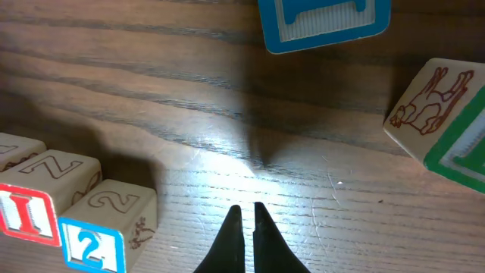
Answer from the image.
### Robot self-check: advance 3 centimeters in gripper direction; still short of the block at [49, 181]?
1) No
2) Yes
1

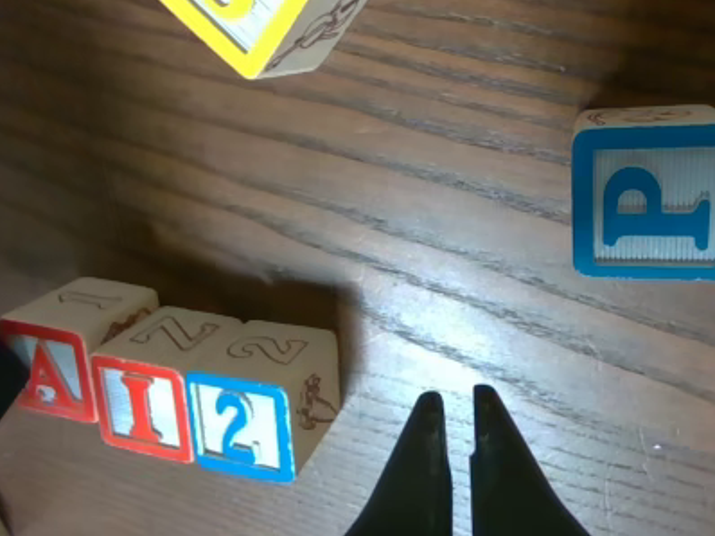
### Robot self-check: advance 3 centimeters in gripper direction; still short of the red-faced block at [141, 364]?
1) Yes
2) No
1

